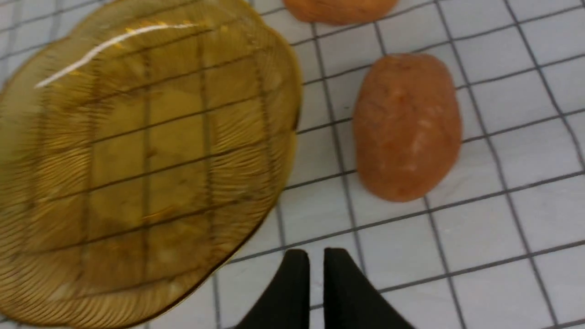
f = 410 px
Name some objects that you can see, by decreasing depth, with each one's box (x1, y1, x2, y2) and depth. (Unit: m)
- amber glass plate: [0, 0, 302, 328], 0.323 m
- orange potato: [353, 54, 462, 202], 0.229 m

